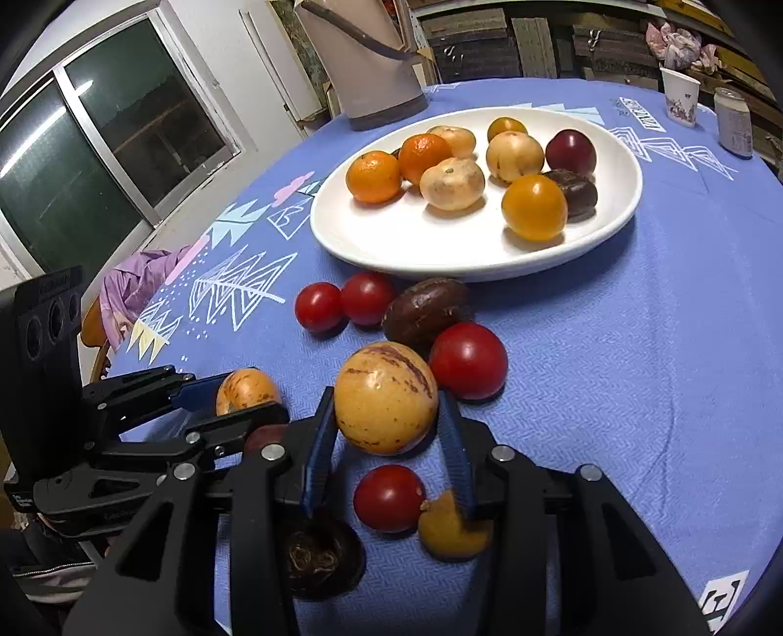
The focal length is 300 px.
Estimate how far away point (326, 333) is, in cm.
18.4
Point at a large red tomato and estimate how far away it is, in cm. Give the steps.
Position in the image: (468, 359)
Edge pixels: (449, 391), (492, 332)
Apparent size = sqrt((492 - 449)**2 + (391 - 332)**2) = 73 px
True size ~ 2.9 cm
Distance = focal length * true size / apparent size = 300 * 2.9 / 73 = 11.9 cm
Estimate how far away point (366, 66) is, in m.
0.366
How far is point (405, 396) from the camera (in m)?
0.100
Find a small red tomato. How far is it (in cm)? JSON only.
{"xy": [388, 498], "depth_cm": 9.1}
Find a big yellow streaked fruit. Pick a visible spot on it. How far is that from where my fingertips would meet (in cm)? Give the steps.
Where the fingertips would meet: pixel (389, 405), depth ~ 12.9 cm
Big yellow streaked fruit: pixel (386, 397), depth ~ 9.9 cm
Forward = object depth - fingertip depth = 9.9 - 12.9 = -3.0 cm
Right of the fingertips ~ -0.1 cm
Down from the fingertips ~ -1.1 cm
Total distance = sqrt(forward**2 + right**2 + down**2) = sqrt((-3.0)**2 + (-0.1)**2 + (-1.1)**2) = 3.2 cm
